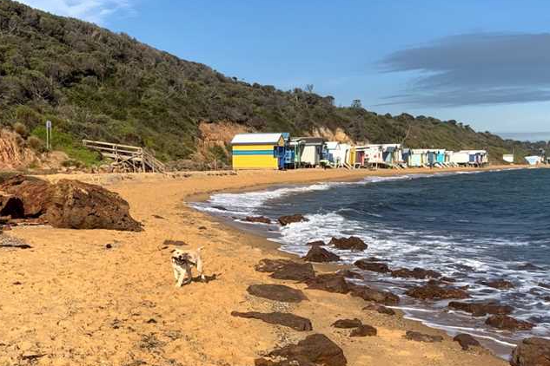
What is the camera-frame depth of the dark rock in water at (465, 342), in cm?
703.1
